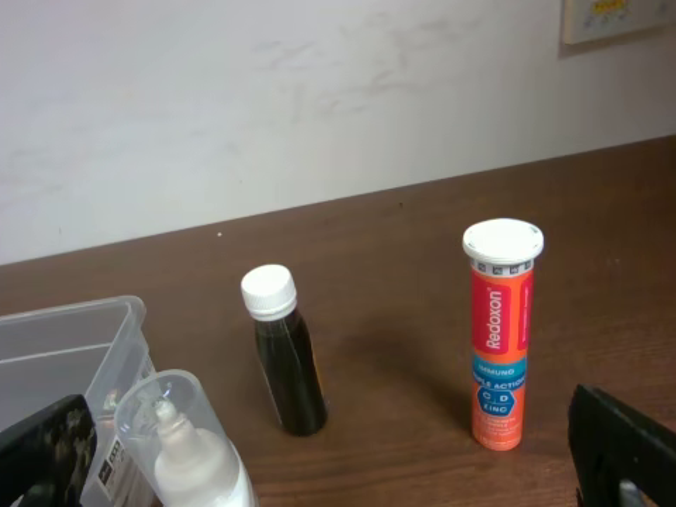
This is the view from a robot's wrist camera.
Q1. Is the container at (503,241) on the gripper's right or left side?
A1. Right

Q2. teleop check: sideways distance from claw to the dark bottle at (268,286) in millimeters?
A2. 26 mm to the left

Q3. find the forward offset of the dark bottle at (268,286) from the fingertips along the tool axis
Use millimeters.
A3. 152 mm

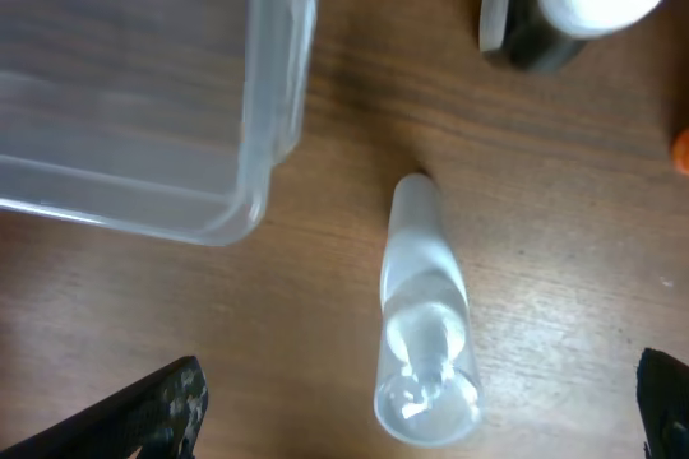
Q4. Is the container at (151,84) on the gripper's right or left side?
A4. Left

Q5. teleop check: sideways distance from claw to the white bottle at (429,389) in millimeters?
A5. 7 mm to the right

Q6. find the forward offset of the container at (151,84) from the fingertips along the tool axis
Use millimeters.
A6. 152 mm

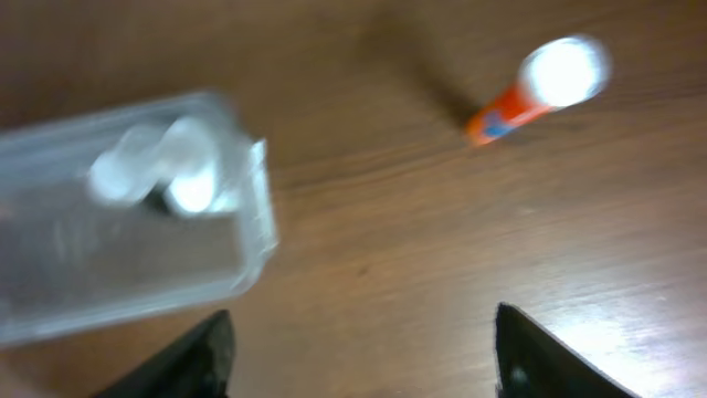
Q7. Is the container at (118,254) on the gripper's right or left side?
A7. Left

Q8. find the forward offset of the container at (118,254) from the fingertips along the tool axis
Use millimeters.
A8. 207 mm

